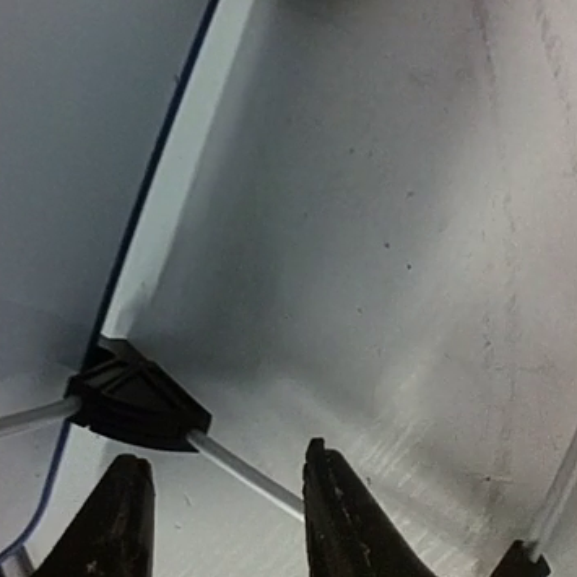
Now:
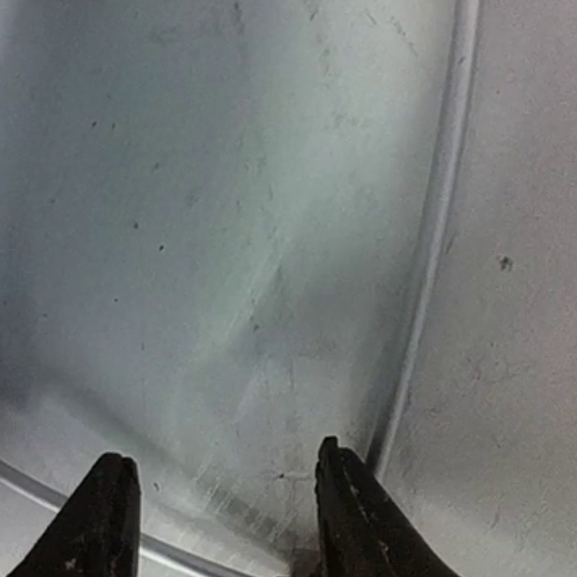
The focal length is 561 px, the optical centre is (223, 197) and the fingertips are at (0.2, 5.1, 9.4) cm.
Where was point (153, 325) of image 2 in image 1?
[393, 334]
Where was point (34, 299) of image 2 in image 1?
[276, 302]
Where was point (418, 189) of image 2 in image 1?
out of view
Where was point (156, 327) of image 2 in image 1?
[396, 336]
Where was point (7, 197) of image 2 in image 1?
[256, 208]
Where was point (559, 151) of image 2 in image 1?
out of view
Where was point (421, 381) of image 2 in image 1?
out of view
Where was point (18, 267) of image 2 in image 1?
[262, 271]
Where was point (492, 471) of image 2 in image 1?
out of view
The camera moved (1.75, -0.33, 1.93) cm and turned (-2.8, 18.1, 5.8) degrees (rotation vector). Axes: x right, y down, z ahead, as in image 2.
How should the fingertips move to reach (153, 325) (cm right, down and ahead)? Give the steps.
Match in image 1: (393, 334)
Lens distortion: too large to triangulate
Estimated depth: about 12.3 cm
Right of the camera = (x - centre x) * depth / focal length = (153 - 223) * 12.3 / 561 = -1.5 cm
Down from the camera = (y - centre y) * depth / focal length = (325 - 197) * 12.3 / 561 = 2.8 cm
From the fingertips = (right, down, depth) - fingertips = (-1.5, 2.8, 12.3) - (0.2, 5.1, 9.4) = (-1.7, -2.3, 2.9) cm
Between the fingers? no
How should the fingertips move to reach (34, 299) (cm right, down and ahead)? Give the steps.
Match in image 1: (276, 302)
Lens distortion: too large to triangulate
Estimated depth: about 14.3 cm
Right of the camera: about -5.0 cm
Down from the camera: about 2.8 cm
From the fingertips = (right, down, depth) - fingertips = (-5.0, 2.8, 14.3) - (0.2, 5.1, 9.4) = (-5.2, -2.3, 4.9) cm
Between the fingers? no
